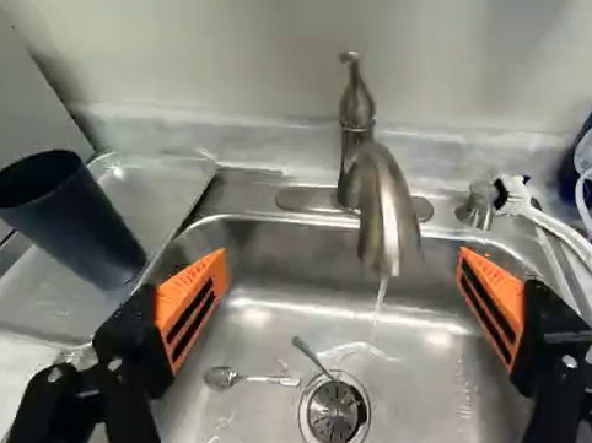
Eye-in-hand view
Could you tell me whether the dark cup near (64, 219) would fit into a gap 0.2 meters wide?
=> yes
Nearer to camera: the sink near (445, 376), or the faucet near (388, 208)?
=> the faucet
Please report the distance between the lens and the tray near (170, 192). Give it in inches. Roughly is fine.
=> 20 inches
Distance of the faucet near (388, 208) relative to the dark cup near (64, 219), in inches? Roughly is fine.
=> 13 inches
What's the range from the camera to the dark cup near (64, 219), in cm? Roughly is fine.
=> 29 centimeters
